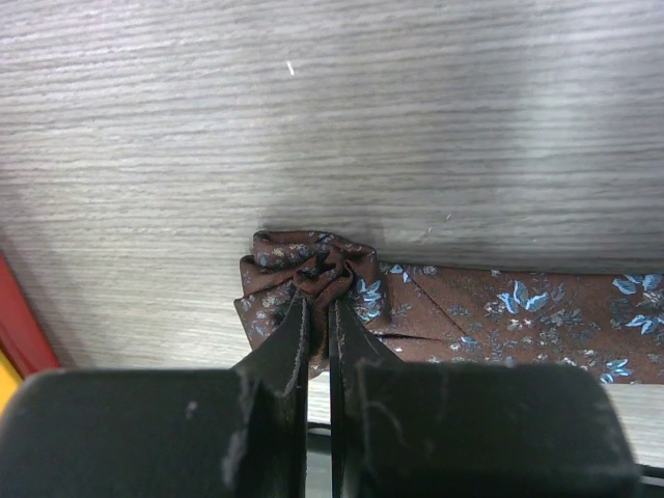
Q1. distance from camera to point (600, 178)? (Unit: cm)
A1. 12.1 centimeters

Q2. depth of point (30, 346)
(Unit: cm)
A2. 21.8 centimeters

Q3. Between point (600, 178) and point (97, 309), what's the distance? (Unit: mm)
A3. 224 millimeters

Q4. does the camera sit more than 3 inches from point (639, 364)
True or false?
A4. true

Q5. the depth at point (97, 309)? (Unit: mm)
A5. 206 millimeters

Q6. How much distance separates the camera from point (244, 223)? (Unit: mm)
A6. 158 millimeters

